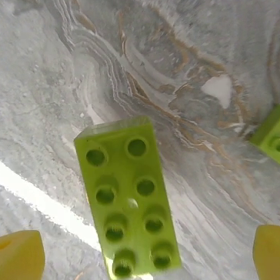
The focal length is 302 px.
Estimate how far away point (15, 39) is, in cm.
18.3
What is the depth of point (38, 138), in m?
0.192
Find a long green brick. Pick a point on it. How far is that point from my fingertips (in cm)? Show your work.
Where the fingertips would meet: at (148, 241), depth ≈ 9.3 cm
Long green brick: at (127, 197), depth ≈ 11.9 cm
Forward = object depth - fingertip depth = 11.9 - 9.3 = 2.6 cm
Right of the fingertips ≈ -0.8 cm
Down from the fingertips ≈ -0.8 cm
Straight-line distance = √(forward² + right² + down²) = √(2.6² + (-0.8)² + (-0.8)²) = 2.8 cm
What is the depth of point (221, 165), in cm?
20.0
